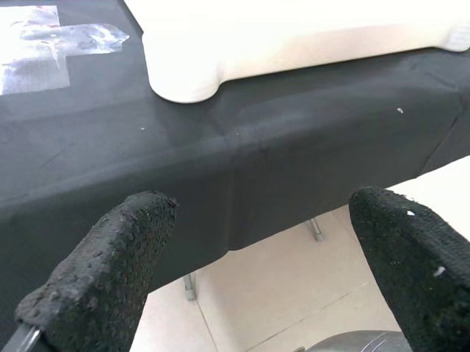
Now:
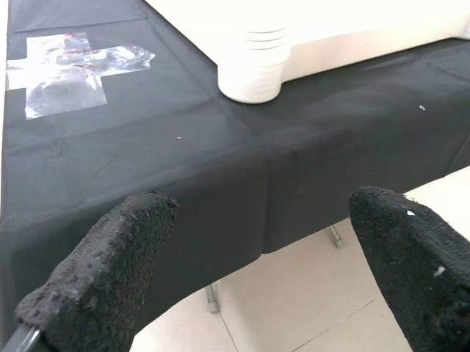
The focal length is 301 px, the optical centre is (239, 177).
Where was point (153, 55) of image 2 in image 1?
[126, 36]
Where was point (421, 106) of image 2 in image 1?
[399, 109]
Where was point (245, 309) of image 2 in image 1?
[222, 297]
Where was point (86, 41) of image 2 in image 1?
[55, 15]
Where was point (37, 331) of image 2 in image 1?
on the gripper
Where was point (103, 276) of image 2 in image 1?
on the gripper
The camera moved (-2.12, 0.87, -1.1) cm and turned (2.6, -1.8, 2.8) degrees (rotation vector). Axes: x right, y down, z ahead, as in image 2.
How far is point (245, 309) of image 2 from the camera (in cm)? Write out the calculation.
Same point in image 1: (222, 297)
Lens distortion: small
Without the rotation = (222, 297) rotated by (-2.6, 1.8, -2.8) degrees = (238, 313)
Disparity in x = 238 − 245 = -7 px, too small to triangulate
Depth by eye ≈ 83.1 cm
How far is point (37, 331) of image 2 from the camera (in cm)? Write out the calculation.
Same point in image 1: it moves with the camera, so can't triangulate
Depth by eye ≈ 5.3 cm
